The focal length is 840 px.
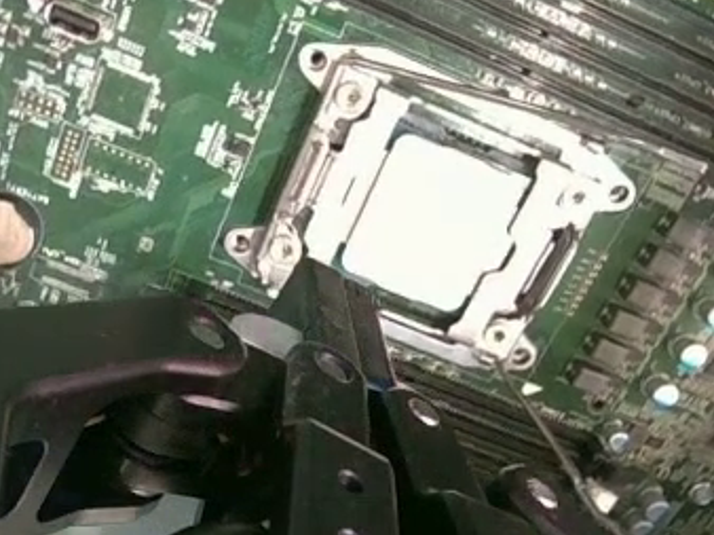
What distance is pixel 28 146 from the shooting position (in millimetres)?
237

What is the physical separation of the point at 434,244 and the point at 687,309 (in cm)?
8.5

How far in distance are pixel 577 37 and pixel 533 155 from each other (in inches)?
1.27

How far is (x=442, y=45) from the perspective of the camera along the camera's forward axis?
9.20 inches

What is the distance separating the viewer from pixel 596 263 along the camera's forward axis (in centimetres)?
26.1

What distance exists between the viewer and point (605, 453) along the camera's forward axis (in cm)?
27.4

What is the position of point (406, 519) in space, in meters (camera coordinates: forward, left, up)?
(0.108, -0.006, -0.033)

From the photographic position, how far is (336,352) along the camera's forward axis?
0.132m

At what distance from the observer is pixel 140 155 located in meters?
0.240

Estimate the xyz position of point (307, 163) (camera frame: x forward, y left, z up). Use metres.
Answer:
(0.237, 0.014, 0.029)

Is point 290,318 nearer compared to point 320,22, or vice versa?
point 290,318

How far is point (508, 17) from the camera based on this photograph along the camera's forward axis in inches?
9.15

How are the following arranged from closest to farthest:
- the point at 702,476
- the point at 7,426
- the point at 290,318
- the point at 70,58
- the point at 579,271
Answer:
1. the point at 7,426
2. the point at 290,318
3. the point at 70,58
4. the point at 579,271
5. the point at 702,476

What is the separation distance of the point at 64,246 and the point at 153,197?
3.2 cm

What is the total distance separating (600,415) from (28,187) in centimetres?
19.4

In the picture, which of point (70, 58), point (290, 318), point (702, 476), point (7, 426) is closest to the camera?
point (7, 426)

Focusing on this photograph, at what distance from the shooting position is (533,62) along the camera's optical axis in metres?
0.237

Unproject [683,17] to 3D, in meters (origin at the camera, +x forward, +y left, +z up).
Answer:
(0.236, -0.085, 0.065)

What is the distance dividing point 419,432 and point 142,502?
1.62 inches

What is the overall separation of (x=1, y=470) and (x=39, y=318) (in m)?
0.027

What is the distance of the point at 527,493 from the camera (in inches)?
4.75

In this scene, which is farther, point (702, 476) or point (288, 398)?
point (702, 476)

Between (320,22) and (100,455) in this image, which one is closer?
(100,455)
